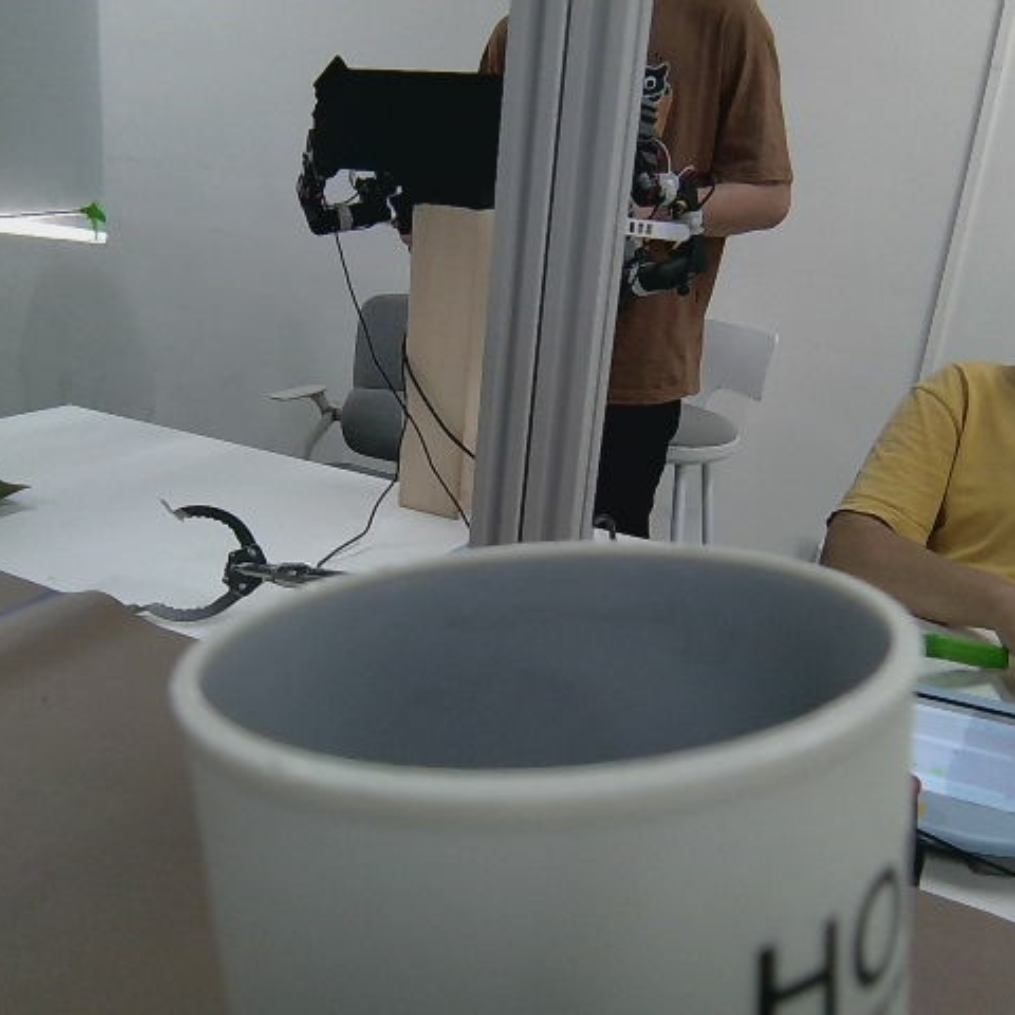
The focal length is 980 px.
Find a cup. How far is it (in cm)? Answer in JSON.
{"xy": [559, 777], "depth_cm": 8.4}
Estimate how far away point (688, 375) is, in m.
1.62
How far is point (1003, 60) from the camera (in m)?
1.98
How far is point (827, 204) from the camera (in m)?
2.19
